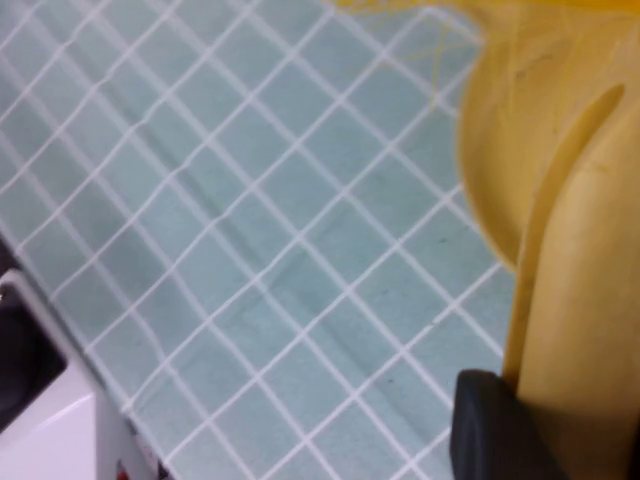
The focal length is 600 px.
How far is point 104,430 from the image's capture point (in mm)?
408

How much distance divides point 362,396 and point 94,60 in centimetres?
30.9

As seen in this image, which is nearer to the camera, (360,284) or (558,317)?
(558,317)

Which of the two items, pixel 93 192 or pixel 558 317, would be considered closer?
pixel 558 317

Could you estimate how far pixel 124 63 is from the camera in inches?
17.30

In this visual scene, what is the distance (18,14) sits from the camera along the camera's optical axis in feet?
1.569

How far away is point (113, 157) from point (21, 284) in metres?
0.108

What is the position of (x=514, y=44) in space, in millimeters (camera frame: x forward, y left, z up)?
(338, -108, 115)

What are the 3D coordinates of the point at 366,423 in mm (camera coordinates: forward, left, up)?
(350, -28, -98)

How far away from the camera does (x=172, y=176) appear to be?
1.356 ft

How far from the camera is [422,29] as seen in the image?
14.74 inches

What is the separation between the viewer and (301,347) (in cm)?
36.8

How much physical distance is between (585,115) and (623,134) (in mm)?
11

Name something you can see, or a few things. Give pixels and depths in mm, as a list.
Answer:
- brush handle [581,299]: 90 mm

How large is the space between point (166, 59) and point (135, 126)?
5.2 centimetres

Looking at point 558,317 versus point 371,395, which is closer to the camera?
point 558,317

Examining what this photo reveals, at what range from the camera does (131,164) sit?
1.394ft

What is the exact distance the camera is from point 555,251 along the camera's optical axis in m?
0.092
